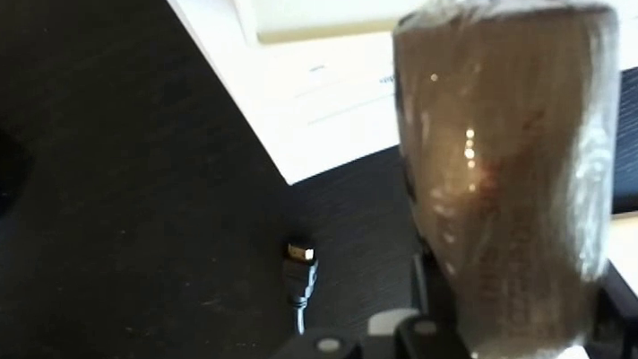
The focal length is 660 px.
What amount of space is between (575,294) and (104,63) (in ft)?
0.812

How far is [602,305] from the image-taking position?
0.144 meters

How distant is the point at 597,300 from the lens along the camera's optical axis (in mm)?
147

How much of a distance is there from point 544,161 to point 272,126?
0.215 meters

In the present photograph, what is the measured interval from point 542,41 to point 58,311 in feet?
1.250

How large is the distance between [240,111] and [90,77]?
68 millimetres

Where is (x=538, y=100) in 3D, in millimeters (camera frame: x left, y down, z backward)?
(-42, -15, -125)

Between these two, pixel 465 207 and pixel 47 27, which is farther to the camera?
pixel 47 27

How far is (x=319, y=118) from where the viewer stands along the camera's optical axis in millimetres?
328

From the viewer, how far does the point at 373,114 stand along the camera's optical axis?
12.77 inches

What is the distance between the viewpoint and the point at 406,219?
1.203 ft

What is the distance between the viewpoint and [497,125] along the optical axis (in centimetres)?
12.9

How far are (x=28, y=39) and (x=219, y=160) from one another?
0.098 metres

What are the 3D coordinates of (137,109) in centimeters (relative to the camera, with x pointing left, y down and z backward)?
(8.6, -3.2, -33.2)

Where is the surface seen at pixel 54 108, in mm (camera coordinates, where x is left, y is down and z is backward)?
(124, -33, -334)

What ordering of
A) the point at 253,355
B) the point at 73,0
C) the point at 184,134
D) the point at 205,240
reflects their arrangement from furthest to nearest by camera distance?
1. the point at 253,355
2. the point at 205,240
3. the point at 184,134
4. the point at 73,0

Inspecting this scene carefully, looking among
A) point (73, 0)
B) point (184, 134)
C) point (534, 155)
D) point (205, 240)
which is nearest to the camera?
point (534, 155)

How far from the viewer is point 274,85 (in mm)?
317

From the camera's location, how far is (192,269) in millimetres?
399

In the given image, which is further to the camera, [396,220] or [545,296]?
[396,220]

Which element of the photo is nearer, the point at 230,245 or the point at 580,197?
the point at 580,197

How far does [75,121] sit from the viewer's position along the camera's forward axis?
1.111 feet

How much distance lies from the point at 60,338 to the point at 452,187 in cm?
37.7
